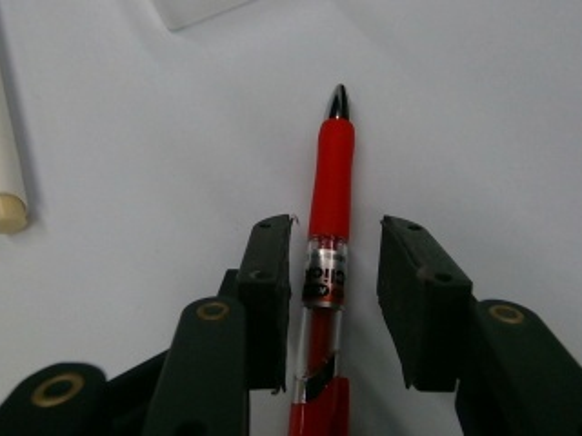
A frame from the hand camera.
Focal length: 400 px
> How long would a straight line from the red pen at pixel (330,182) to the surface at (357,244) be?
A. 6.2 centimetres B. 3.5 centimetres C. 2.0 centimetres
C. 2.0 centimetres
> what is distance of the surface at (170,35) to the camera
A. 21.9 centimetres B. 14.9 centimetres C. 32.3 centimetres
B. 14.9 centimetres
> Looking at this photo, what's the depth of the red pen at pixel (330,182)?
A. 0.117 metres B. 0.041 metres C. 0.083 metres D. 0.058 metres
A. 0.117 metres
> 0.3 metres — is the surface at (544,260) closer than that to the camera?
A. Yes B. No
A. Yes
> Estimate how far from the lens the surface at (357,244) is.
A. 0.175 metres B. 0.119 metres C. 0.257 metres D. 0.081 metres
B. 0.119 metres
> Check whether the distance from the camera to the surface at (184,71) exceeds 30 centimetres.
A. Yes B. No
B. No
